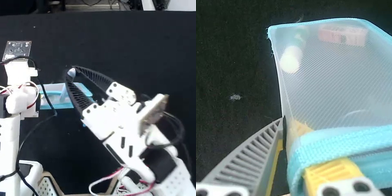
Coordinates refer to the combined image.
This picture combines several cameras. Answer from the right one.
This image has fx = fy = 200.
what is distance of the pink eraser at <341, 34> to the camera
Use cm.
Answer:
Roughly 25.9 cm from the viewpoint.
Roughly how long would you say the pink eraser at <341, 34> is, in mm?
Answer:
It's about 60 mm long.
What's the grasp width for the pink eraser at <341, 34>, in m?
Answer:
About 0.021 m across.
